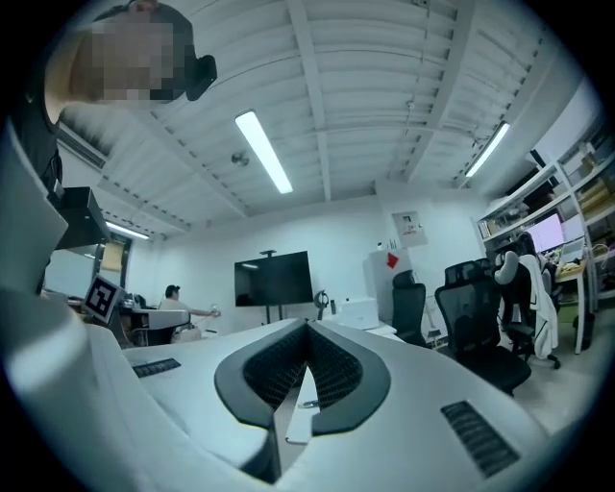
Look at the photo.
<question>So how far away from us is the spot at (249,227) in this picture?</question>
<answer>Close to 381 centimeters.</answer>
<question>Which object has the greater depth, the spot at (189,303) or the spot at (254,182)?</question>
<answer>The spot at (189,303) is further.</answer>
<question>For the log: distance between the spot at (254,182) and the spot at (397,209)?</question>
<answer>About 337 centimeters apart.</answer>
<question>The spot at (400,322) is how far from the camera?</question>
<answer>158 centimeters.</answer>
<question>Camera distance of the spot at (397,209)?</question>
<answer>294 centimeters or so.</answer>
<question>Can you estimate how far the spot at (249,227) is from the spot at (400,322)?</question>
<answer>They're about 388 centimeters apart.</answer>
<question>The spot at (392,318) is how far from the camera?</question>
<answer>The camera is 179 centimeters from the spot at (392,318).</answer>
